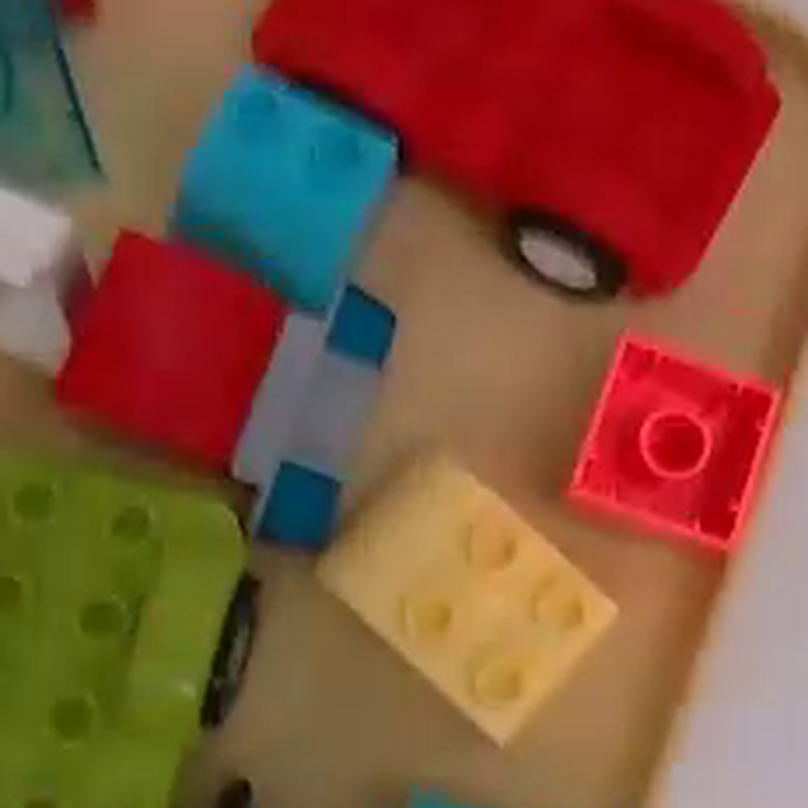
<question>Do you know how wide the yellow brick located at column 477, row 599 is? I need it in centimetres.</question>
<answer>It's about 3 centimetres across.</answer>
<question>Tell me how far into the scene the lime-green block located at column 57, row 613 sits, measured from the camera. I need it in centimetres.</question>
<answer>22 centimetres or so.</answer>
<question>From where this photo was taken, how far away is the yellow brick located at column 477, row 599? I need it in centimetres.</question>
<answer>24 centimetres from the camera.</answer>
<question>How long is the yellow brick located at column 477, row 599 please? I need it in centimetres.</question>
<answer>About 5 centimetres, I think.</answer>
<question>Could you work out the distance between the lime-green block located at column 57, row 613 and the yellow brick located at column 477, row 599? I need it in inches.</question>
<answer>Roughly 3 inches.</answer>
